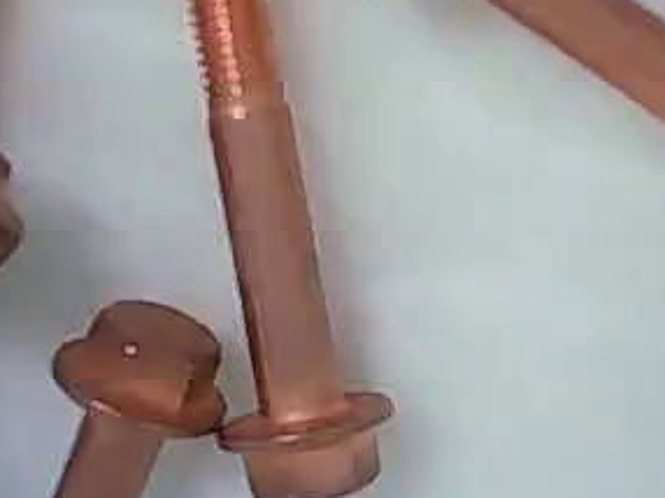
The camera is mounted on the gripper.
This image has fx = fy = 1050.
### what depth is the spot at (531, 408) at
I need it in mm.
About 204 millimetres

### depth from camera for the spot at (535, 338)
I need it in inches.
About 8.0 inches

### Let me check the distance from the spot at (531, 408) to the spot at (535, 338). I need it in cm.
About 1.3 centimetres

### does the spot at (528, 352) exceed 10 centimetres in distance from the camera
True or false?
True

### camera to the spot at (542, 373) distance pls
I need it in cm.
About 20.4 centimetres

